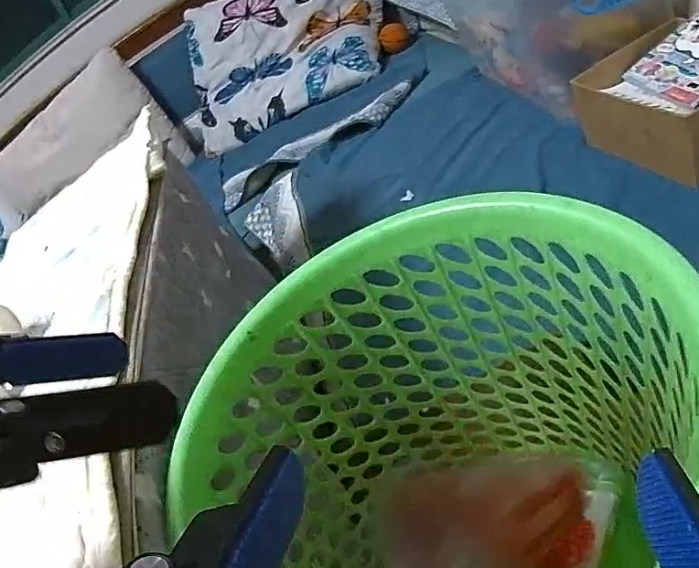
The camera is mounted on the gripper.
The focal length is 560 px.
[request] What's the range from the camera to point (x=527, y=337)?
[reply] 346mm.
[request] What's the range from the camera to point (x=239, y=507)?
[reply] 94mm.
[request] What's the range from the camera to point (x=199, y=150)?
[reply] 1679mm.
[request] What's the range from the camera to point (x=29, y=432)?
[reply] 121mm.
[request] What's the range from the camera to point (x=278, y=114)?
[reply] 1485mm.
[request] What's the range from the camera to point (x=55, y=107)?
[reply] 1555mm.
